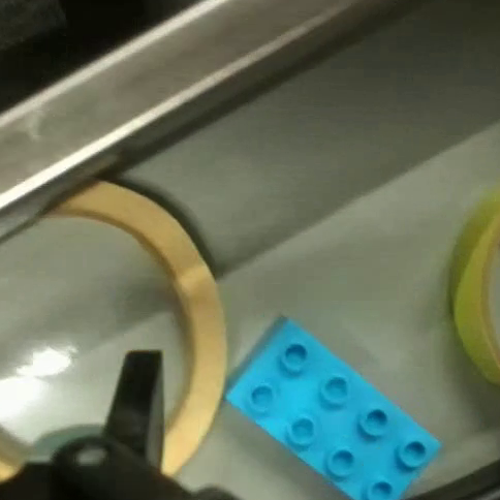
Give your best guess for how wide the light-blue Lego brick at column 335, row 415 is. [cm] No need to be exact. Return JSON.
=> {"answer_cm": 3}
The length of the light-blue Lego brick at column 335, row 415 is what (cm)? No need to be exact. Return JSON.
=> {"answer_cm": 6}
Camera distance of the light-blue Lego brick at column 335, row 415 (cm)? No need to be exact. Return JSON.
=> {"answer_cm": 23}
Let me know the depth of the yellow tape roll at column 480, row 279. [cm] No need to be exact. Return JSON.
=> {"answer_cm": 22}
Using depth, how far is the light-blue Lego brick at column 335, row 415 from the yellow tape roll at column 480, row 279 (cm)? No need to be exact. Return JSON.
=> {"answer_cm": 6}
